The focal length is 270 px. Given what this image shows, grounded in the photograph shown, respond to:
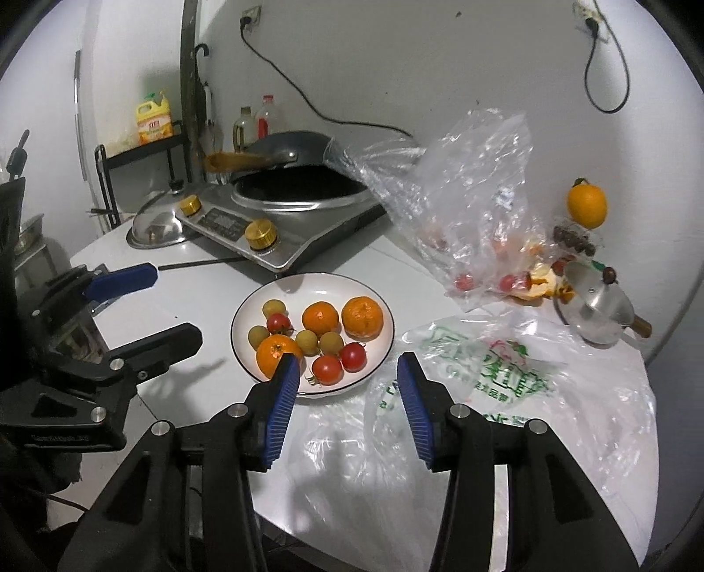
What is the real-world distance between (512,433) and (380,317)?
0.743 ft

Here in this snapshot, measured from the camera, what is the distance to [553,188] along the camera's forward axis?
0.46 m

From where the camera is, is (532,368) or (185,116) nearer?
(532,368)

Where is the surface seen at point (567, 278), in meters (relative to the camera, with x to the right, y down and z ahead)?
(0.344, -0.015, 0.321)

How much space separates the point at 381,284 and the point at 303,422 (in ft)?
0.76

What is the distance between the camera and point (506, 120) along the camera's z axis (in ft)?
0.91

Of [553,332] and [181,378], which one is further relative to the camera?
[181,378]

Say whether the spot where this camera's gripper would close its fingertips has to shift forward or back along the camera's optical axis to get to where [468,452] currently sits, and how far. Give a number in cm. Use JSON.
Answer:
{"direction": "back", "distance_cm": 7.5}

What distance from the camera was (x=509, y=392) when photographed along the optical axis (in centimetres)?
24.8

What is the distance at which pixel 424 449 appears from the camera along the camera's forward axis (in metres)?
0.07

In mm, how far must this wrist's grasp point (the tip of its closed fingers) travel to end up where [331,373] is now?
122

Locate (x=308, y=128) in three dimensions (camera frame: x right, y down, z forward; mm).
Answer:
(-114, -466, 689)

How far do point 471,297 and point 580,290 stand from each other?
185 mm

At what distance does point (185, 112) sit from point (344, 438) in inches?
46.17

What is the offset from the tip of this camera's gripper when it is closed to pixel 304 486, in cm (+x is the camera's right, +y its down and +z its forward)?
(-3.6, 12.4, 4.5)

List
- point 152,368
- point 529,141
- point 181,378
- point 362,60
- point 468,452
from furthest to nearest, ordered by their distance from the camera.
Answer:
point 362,60, point 529,141, point 181,378, point 152,368, point 468,452

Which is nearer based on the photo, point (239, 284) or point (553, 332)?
point (553, 332)

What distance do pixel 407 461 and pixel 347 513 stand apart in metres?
0.07

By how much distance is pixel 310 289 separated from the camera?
1.156ft

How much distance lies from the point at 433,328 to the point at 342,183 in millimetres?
304

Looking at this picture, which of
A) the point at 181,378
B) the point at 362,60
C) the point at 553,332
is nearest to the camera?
the point at 553,332

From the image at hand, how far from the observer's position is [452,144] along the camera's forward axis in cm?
31.1

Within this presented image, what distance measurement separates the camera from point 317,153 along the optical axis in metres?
0.48

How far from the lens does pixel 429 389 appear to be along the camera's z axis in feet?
0.29

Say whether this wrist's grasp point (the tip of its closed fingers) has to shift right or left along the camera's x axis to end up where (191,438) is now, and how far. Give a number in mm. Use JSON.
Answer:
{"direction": "left", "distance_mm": 47}

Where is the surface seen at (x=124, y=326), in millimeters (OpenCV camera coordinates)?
(-324, 56, 293)

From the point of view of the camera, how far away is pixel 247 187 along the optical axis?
0.45 m
